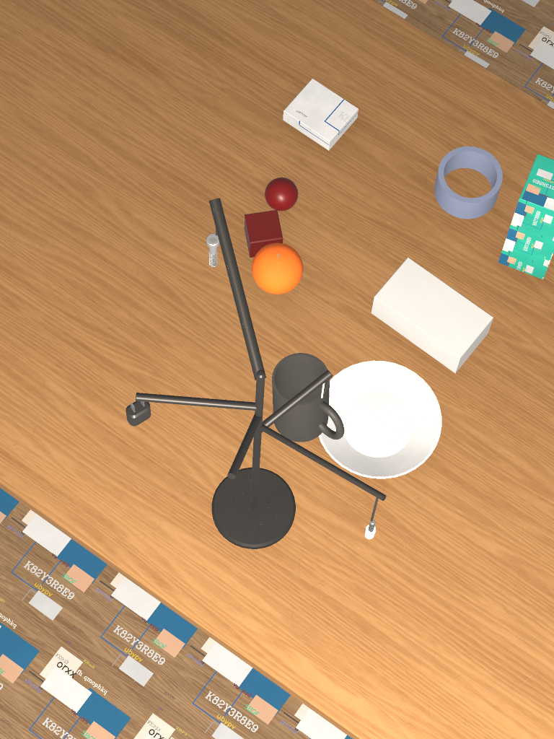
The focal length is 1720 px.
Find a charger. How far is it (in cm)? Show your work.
Location: (138, 413)
Opposite edges: (126, 415), (150, 410)
Size in the image = √((150 - 126)² + (415 - 410)²) = 25 px
Physical size ≈ 2.8 cm
Distance = focal length · physical size / size in the image = 1720 · 2.8 / 25 = 192.6 cm
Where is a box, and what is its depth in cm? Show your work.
Location: (320, 114)
Opposite edges: (296, 97), (345, 131)
Size in the image = √((345 - 296)² + (131 - 97)²) = 60 px
Physical size ≈ 8.8 cm
Distance = focal length · physical size / size in the image = 1720 · 8.8 / 60 = 252.3 cm
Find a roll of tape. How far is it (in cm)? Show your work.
Location: (475, 162)
Opposite edges: (459, 217), (477, 147)
Size in the image = √((477 - 459)² + (217 - 147)²) = 72 px
Physical size ≈ 10.3 cm
Distance = focal length · physical size / size in the image = 1720 · 10.3 / 72 = 246.1 cm
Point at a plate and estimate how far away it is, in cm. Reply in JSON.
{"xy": [382, 419], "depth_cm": 233.9}
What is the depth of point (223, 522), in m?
2.265
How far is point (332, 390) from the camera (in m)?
2.338
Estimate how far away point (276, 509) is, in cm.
227.4
